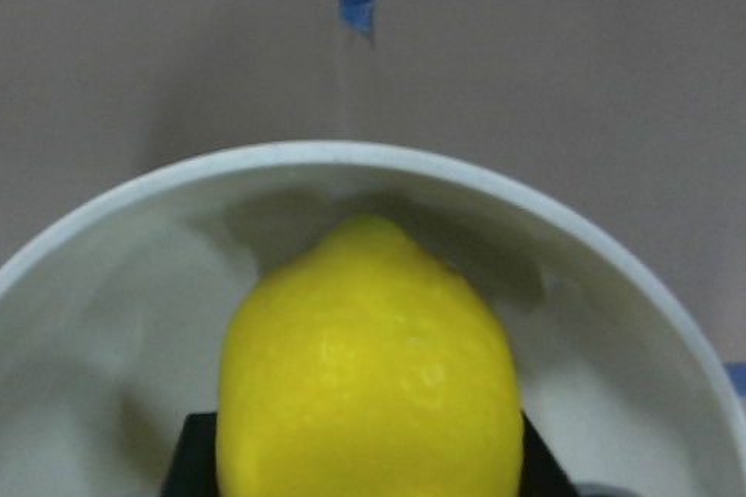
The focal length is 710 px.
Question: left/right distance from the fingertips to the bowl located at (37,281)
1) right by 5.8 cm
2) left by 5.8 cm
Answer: 2) left by 5.8 cm

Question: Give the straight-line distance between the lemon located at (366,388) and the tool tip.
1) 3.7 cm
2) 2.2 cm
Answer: 1) 3.7 cm

